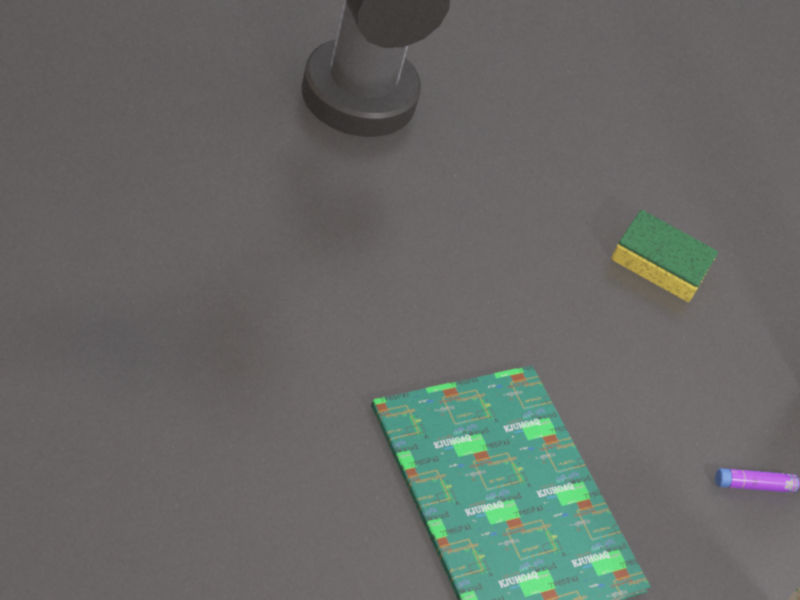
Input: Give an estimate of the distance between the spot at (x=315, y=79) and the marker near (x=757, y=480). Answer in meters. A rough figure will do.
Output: approx 0.6 m
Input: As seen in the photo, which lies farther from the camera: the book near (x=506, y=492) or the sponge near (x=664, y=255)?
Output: I think the sponge.
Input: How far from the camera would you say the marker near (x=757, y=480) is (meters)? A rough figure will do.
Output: Its depth is about 1.3 m.
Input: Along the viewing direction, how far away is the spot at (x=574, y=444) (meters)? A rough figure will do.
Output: It's 1.3 m away.
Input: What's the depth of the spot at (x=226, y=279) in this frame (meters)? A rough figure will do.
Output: The spot at (x=226, y=279) sits about 1.3 m away.
